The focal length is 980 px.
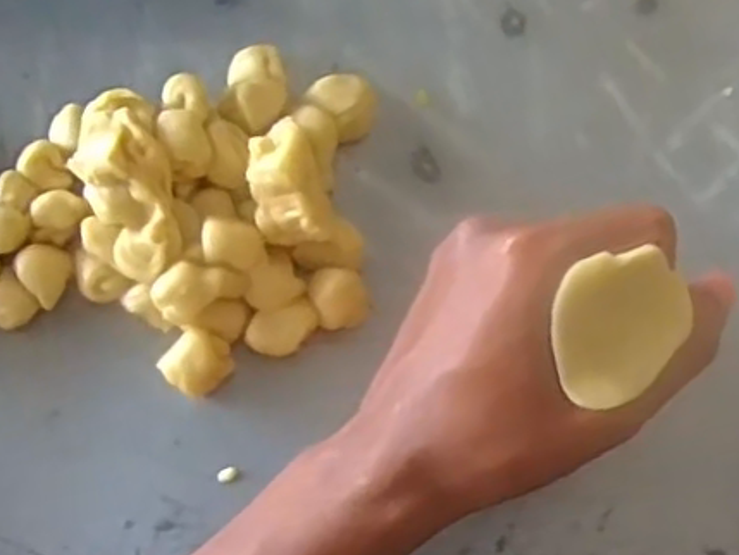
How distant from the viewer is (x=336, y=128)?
1.241 feet

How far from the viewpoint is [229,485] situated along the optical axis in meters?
0.35

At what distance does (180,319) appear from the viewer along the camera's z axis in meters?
0.35

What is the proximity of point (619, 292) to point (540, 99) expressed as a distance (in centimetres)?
14.2

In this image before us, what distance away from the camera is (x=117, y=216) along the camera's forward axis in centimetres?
35.2

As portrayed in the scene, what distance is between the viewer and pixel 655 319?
0.952 ft

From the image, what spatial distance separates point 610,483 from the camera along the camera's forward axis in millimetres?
356

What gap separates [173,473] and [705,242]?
0.22 m

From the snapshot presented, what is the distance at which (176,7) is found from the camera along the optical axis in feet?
1.34

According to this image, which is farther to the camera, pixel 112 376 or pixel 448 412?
pixel 112 376

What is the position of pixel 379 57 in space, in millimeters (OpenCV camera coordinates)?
(2, -88, 405)

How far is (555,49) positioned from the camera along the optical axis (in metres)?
0.41

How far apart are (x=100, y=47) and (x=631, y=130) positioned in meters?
0.22

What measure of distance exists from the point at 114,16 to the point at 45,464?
0.19 meters

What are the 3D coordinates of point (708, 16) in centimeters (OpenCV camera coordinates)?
(13.4, -10.5, 42.0)

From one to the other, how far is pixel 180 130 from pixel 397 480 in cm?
15.1

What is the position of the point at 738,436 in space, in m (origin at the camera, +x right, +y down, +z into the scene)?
(0.128, 0.057, 0.364)

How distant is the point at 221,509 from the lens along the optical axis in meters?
0.34

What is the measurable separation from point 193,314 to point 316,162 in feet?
0.24
